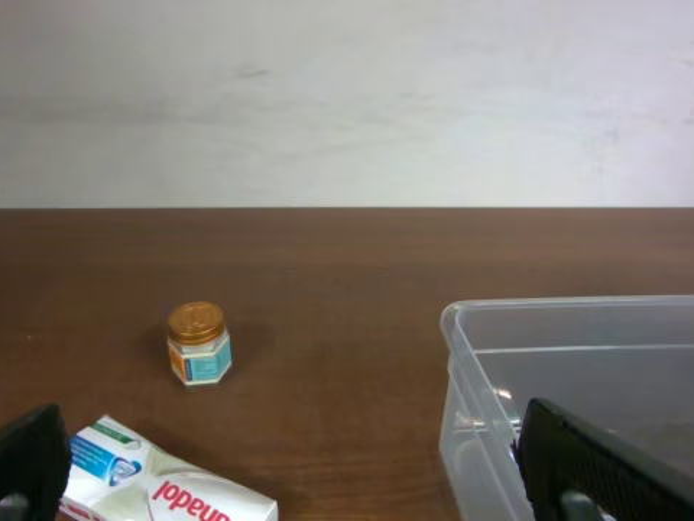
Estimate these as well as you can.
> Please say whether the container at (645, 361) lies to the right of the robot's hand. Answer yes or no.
yes
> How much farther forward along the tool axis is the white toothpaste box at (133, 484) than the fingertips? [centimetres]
I'd say 9.3 centimetres.
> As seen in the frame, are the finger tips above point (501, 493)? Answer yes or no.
Yes.
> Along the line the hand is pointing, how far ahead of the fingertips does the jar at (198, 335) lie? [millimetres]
About 198 millimetres.
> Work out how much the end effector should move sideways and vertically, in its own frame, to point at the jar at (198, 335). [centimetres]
Shift 6.8 centimetres left and 11.5 centimetres down.
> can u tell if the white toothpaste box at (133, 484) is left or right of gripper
Going by the photo, left.
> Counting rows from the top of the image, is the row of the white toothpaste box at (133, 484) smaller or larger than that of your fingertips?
The row number is larger for the white toothpaste box at (133, 484).
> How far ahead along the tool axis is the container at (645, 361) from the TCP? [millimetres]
Around 162 millimetres to go.
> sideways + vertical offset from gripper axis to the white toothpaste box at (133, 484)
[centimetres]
You'd move 8.3 centimetres left and 13.5 centimetres down.
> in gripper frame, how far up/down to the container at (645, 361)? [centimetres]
You'd move 11.0 centimetres down.
